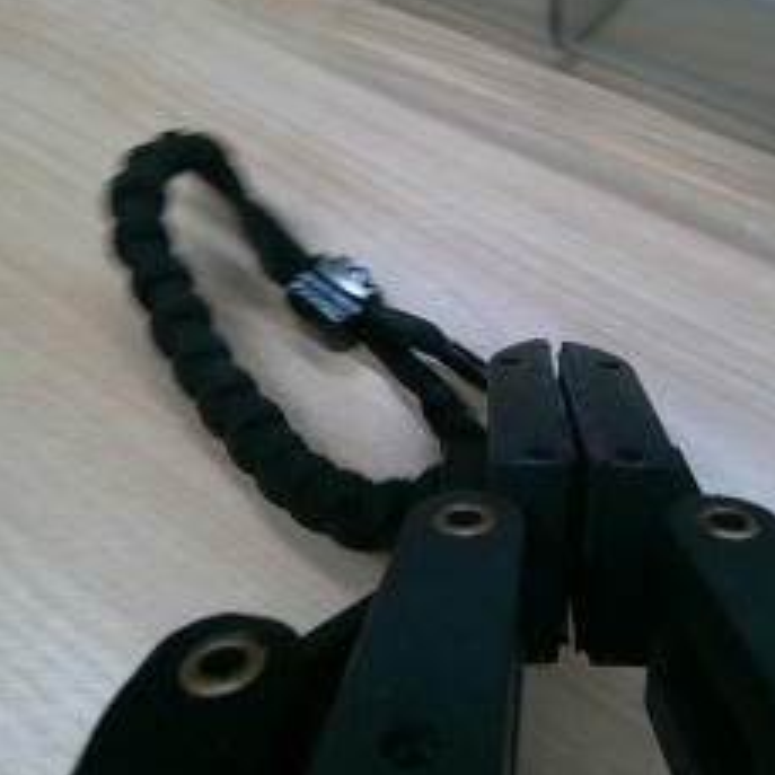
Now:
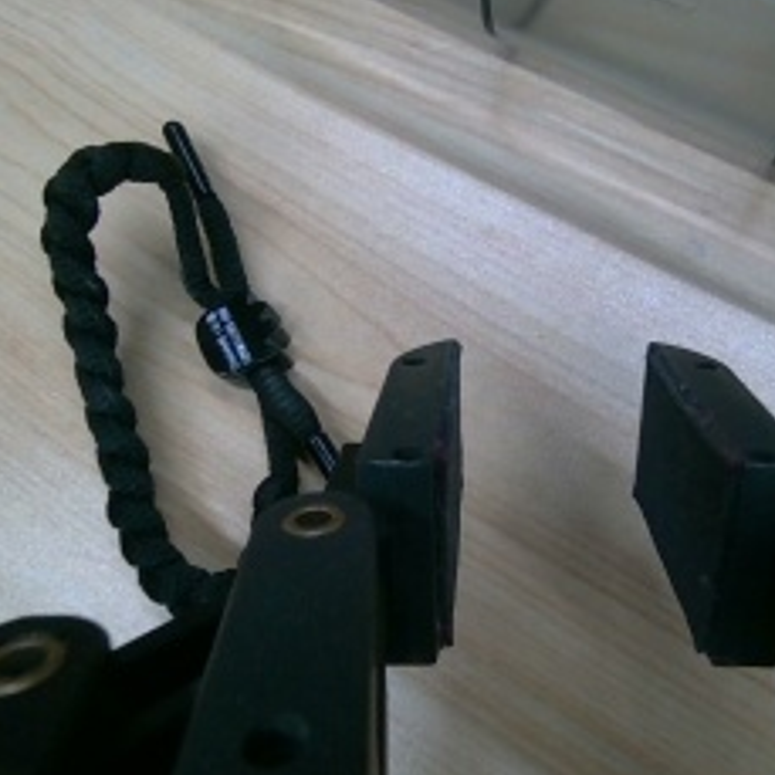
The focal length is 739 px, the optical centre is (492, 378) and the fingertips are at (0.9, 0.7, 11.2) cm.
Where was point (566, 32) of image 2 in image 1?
[628, 41]
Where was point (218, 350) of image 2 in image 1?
[311, 306]
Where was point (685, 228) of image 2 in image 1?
[740, 207]
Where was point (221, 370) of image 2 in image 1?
[321, 322]
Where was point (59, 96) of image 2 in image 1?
[141, 90]
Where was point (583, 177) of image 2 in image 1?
[639, 164]
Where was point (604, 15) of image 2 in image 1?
[663, 26]
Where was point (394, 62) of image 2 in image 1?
[459, 72]
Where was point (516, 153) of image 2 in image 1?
[575, 144]
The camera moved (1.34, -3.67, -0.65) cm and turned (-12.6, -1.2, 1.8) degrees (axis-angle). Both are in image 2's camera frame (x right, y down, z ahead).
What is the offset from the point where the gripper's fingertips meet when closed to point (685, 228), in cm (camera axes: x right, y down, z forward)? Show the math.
In image 1: (740, 207)
Lens distortion: small
Corrected for the turn = (740, 207) rotated by (12.6, 1.2, -1.8) degrees = (770, 12)
Disparity in y = 12 - 228 = -216 px
Pixels from centre = 12 - 378 = -366 px
Depth = (focal length × move down - pixels from centre × move ahead) / disparity = (739 × (-3.67) - (-366) × (-0.65)) / (-216) = (-2712.13 - 237.9) / (-216) = -2950.03 / (-216) = 13.7 cm
Right of the camera = (x - centre x) × depth / focal length = (685 - 492) × 13.7 / 739 = 3.6 cm
Down from the camera = (y - centre y) × depth / focal length = (228 - 378) × 13.7 / 739 = -2.8 cm
Offset = (right, down, depth) - fingertips = (3.6, -2.8, 13.7) - (0.9, 0.7, 11.2) = (2.7, -3.5, 2.5) cm
Is that point where the fingertips would close? no
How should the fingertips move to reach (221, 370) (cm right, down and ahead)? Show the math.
In image 1: (321, 322)
Lens distortion: small
Corrected for the turn = (321, 322) rotated by (12.6, 1.2, -1.8) degrees = (326, 159)
Disparity in y = 159 - 370 = -211 px
Pixels from centre = 159 - 378 = -219 px
Depth = (focal length × move down - pixels from centre × move ahead) / disparity = (739 × (-3.67) - (-219) × (-0.65)) / (-211) = (-2712.13 - 142.35) / (-211) = -2854.48 / (-211) = 13.5 cm
Right of the camera = (x - centre x) × depth / focal length = (221 - 492) × 13.5 / 739 = -5.0 cm
Down from the camera = (y - centre y) × depth / focal length = (370 - 378) × 13.5 / 739 = -0.1 cm
Offset = (right, down, depth) - fingertips = (-5.0, -0.1, 13.5) - (0.9, 0.7, 11.2) = (-5.9, -0.8, 2.3) cm
Is that point where the fingertips would close? no
